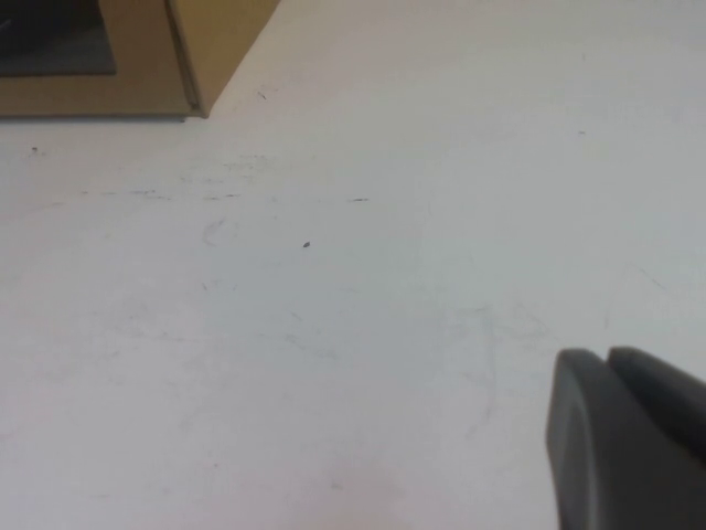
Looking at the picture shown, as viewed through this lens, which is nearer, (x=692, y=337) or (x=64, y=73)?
(x=692, y=337)

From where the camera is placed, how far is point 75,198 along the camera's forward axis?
428 mm

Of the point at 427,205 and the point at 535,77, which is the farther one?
the point at 535,77

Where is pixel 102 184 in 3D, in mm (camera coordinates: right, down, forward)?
(-157, -62, 437)

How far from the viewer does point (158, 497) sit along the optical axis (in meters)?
0.259

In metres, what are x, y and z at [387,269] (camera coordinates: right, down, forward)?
(0.023, -0.005, 0.346)

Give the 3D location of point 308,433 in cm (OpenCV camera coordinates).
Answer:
(-1.4, 6.3, 27.4)

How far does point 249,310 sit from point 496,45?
0.337 meters

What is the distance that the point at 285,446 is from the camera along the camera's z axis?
270 mm

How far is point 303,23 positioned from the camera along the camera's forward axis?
61.7 cm

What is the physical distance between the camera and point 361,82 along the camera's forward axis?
1.686 ft

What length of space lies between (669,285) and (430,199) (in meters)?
0.135

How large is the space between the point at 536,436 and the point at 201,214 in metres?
0.235

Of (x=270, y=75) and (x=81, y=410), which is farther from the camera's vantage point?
(x=270, y=75)

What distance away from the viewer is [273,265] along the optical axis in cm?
35.7

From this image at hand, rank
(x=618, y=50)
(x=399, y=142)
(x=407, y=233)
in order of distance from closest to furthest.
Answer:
(x=407, y=233) → (x=399, y=142) → (x=618, y=50)

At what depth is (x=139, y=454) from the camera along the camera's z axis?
27.5 centimetres

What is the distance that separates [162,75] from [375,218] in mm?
204

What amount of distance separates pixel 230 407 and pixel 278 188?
0.556ft

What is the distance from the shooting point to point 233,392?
11.57 inches

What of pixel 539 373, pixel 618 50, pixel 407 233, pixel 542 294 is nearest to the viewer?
pixel 539 373

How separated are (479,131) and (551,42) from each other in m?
0.150

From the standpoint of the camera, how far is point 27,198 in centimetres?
43.2
